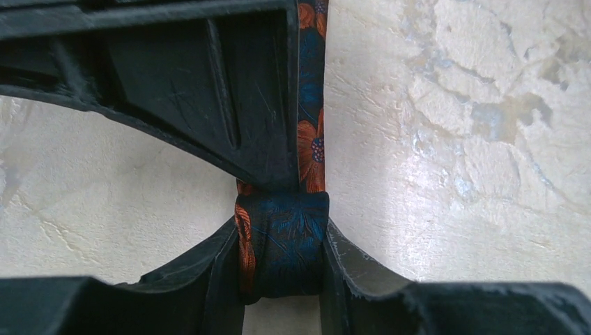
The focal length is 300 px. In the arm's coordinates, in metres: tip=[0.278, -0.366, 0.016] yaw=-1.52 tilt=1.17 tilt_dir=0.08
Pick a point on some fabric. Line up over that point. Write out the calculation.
Fabric: at (281, 219)
Spot straight below the gripper: (284, 218)
Gap right in the picture ≈ 0.003 m
Gap up in the picture ≈ -0.006 m
Picture right, in the arm's axes = (cos(yaw), sin(yaw)) = (cos(-1.52), sin(-1.52)) = (0.051, -0.999)
Picture up, in the arm's axes = (-sin(yaw), cos(yaw)) = (0.999, 0.051)
Move = gap right × picture right + gap up × picture up = 0.003 × (0.051, -0.999) + (-0.006) × (0.999, 0.051) = (-0.006, -0.003) m
Goal = tip + move = (0.278, -0.366) + (-0.006, -0.003) = (0.272, -0.369) m
Distance to move = √((-0.006)² + (-0.003)²) = 0.007 m
Already lined up (within 0.02 m)? 0.007 < 0.02, so yes
